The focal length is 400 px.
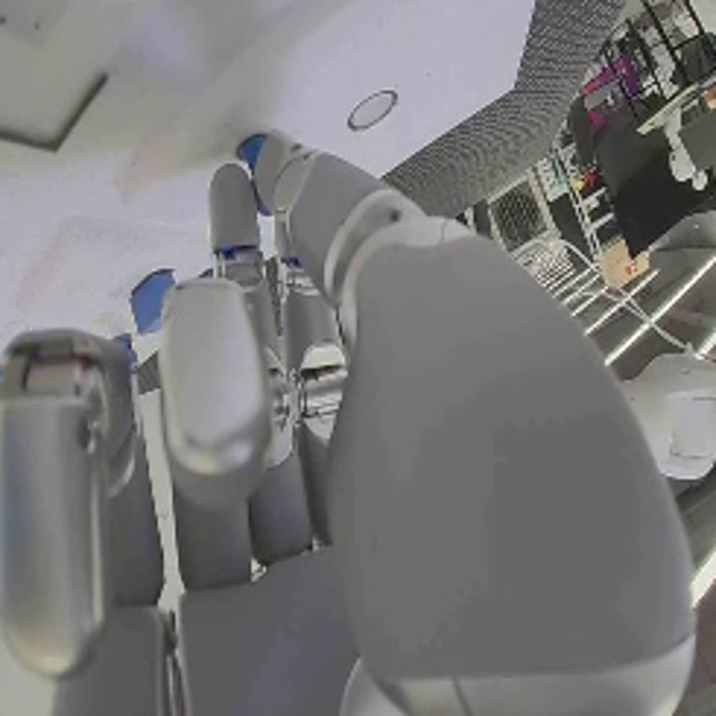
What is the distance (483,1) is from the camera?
0.12 meters

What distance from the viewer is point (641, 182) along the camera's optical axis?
2248mm

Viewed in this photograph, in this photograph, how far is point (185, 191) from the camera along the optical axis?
13.0 cm

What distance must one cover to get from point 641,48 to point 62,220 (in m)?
2.79

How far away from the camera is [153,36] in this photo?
0.07 meters

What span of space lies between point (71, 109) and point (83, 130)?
0.03 meters

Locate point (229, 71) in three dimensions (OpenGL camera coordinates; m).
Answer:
(-0.035, 0.060, -0.091)

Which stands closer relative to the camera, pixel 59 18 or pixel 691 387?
pixel 59 18

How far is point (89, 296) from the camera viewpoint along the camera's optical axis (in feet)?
0.51

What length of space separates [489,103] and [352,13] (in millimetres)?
164

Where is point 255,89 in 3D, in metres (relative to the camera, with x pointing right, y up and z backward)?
(-0.031, 0.063, -0.103)

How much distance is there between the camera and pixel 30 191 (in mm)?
84

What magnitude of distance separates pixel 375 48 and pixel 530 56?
0.454 ft

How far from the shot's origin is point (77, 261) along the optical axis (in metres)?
0.13

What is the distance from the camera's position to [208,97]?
0.315 ft

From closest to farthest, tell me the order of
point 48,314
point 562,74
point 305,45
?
point 305,45, point 48,314, point 562,74

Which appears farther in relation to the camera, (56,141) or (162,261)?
(162,261)

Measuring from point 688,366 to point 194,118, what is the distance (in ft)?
1.72

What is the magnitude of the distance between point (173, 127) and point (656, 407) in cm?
48.5

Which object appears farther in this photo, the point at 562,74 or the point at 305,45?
the point at 562,74

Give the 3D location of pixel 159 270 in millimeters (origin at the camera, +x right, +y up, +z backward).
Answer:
(-95, 32, -173)

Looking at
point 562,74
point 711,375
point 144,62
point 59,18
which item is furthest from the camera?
point 711,375

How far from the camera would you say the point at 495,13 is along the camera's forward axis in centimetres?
12.8
